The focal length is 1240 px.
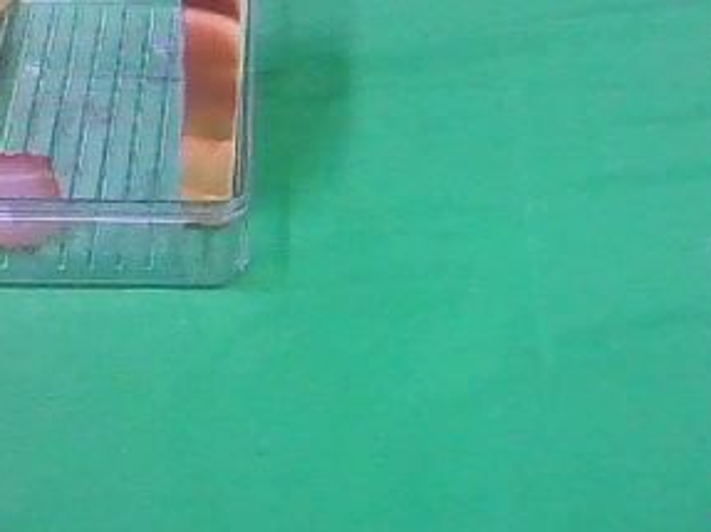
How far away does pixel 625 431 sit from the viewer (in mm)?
422

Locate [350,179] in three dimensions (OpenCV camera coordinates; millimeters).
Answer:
(-2, -35, 497)

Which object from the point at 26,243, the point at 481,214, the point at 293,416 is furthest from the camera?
the point at 481,214

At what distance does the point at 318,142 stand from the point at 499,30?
11.1 centimetres

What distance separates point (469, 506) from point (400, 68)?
219 mm

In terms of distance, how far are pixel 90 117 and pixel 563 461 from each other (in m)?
0.24

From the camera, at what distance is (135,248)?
450 millimetres

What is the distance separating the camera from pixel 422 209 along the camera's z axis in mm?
488

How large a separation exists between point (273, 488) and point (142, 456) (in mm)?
45

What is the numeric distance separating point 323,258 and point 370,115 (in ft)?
0.28

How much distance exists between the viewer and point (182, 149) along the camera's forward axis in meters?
0.45

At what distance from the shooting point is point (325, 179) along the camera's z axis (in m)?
0.50

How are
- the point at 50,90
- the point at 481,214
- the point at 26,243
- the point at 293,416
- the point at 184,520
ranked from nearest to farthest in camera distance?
the point at 184,520 → the point at 293,416 → the point at 26,243 → the point at 481,214 → the point at 50,90

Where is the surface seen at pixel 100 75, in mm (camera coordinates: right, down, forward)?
(-109, -82, 531)

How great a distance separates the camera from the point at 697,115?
0.53 metres

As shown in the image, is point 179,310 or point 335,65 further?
point 335,65

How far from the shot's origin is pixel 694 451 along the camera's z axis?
0.42m

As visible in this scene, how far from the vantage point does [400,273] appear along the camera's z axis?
1.525 feet

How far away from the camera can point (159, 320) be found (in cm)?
44.3

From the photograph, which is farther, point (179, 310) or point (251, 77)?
point (251, 77)

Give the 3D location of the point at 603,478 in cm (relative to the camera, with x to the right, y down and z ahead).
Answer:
(8.1, 7.0, 40.9)

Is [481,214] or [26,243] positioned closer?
[26,243]

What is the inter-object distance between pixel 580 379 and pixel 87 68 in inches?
9.86
